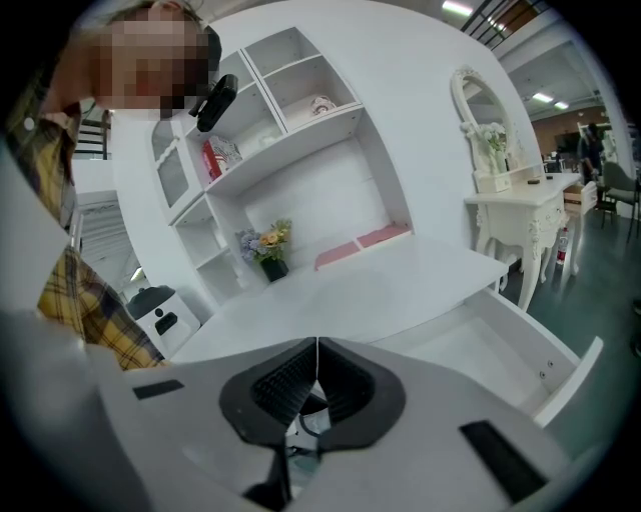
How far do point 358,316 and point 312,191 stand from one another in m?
0.615

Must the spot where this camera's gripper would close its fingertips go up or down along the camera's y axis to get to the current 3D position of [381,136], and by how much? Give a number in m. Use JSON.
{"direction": "up", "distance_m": 0.470}

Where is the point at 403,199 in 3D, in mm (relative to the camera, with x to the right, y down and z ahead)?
(291, -220, 482)

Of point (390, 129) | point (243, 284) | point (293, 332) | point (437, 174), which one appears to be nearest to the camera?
point (293, 332)

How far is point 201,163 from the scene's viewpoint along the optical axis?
0.492 meters

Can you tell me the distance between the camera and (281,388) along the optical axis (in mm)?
68

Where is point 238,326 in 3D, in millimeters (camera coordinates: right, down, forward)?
(-277, 221, 449)

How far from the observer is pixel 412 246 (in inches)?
17.28

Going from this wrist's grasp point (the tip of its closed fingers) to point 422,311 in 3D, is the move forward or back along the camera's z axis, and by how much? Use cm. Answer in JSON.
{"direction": "forward", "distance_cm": 11.4}

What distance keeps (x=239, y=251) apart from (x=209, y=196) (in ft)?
0.865

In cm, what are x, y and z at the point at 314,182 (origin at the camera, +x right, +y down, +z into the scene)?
(-3.1, -37.7, 67.9)

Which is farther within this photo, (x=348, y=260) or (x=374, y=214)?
(x=374, y=214)

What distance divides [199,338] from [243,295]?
30.3cm

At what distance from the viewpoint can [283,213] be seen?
2.411 feet

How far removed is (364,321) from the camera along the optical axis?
267 millimetres

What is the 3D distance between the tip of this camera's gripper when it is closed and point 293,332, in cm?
25.2

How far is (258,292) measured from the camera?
0.640 metres

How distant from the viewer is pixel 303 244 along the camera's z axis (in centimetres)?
77.7

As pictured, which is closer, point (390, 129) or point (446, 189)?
point (390, 129)

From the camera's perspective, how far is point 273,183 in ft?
2.263

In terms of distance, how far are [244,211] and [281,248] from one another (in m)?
0.321

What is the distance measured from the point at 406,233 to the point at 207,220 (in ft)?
3.363

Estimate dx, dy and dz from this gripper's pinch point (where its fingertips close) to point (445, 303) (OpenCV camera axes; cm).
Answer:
(21.2, 1.8, 9.9)

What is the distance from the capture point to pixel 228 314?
1.892 feet

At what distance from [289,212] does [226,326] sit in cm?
57.9

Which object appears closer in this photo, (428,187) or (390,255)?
(390,255)

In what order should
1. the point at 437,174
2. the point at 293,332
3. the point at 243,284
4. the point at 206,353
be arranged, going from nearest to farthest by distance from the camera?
the point at 293,332 → the point at 206,353 → the point at 437,174 → the point at 243,284
